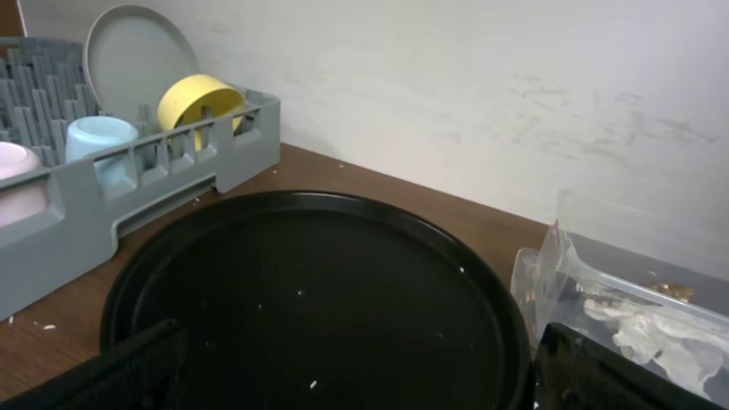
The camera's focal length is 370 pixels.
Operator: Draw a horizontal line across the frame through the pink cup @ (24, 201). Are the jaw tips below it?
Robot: Yep.
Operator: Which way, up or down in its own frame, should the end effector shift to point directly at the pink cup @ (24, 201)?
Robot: down
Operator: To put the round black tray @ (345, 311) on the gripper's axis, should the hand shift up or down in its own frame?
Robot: down
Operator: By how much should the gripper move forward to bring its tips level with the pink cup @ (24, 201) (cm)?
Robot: 18.1
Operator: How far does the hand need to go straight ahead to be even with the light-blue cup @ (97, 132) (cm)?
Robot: 27.3
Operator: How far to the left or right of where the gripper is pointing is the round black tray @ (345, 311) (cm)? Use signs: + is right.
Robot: -1.6
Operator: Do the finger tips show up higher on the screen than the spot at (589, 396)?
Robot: Yep.
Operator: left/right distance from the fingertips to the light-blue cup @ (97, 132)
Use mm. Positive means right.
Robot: -254
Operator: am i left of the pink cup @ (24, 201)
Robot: Nope.
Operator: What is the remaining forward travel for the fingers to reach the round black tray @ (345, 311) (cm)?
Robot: 19.7
